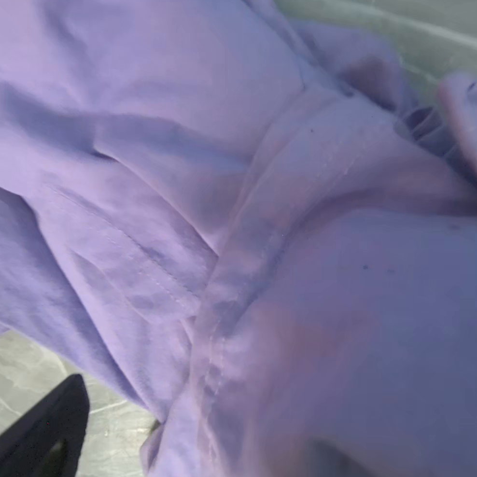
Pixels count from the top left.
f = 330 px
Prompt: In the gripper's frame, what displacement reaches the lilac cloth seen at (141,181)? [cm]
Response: 4.7 cm left, 2.9 cm up, 7.7 cm forward.

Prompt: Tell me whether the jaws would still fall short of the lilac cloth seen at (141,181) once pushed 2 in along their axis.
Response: Yes.

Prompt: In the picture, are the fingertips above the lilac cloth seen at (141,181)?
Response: No.

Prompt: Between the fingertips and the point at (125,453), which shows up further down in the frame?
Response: The point at (125,453).

